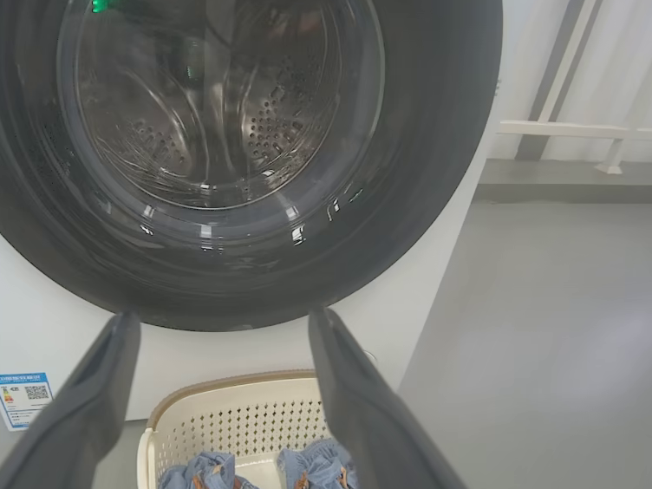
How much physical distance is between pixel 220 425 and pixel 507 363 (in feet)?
1.756

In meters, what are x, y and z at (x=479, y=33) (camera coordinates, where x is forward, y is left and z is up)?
(0.377, -0.122, 0.171)

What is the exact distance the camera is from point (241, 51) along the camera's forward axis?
15.38 inches

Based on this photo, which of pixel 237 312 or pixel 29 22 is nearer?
pixel 29 22

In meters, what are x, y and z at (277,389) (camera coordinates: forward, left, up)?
(0.553, 0.063, -0.187)

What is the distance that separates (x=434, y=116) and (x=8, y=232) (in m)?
0.397

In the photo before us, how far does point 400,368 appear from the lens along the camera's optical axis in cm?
67.2

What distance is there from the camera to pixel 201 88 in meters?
0.402

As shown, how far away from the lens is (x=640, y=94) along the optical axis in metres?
1.509

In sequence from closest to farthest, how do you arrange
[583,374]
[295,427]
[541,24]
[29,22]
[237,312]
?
[29,22]
[237,312]
[295,427]
[583,374]
[541,24]

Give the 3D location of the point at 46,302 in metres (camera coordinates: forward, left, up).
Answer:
(0.415, 0.299, -0.063)

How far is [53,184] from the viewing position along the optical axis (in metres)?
0.334

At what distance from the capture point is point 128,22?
33.9 centimetres

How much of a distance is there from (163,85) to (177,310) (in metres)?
0.229

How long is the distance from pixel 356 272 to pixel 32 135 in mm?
339

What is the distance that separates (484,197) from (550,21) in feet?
1.771

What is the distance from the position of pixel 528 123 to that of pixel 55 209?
4.968 ft

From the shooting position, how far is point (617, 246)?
1.300 meters

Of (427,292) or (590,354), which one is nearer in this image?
(427,292)

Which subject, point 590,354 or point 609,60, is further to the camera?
point 609,60

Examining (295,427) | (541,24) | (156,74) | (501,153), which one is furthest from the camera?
(501,153)

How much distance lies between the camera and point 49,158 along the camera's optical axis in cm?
32.7

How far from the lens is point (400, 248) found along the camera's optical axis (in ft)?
1.578
